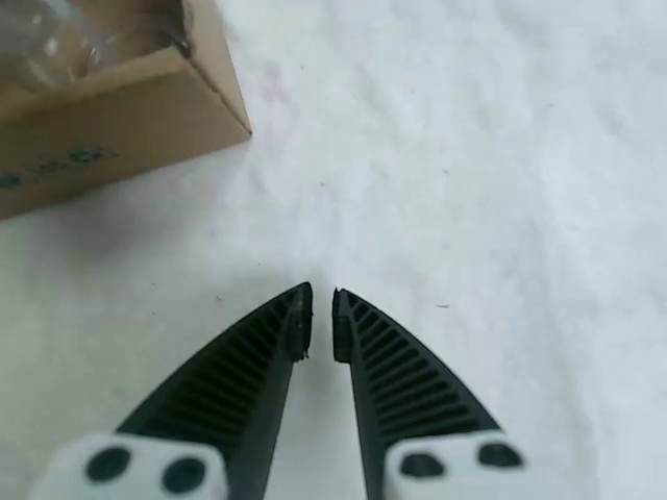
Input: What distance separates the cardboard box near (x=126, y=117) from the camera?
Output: 14.0 cm
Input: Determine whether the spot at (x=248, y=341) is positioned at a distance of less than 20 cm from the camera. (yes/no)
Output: Yes
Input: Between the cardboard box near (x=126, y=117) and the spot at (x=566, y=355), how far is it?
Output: 17.0 cm
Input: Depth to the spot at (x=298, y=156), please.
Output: 19.1 cm
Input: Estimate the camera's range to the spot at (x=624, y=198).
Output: 18.1 cm
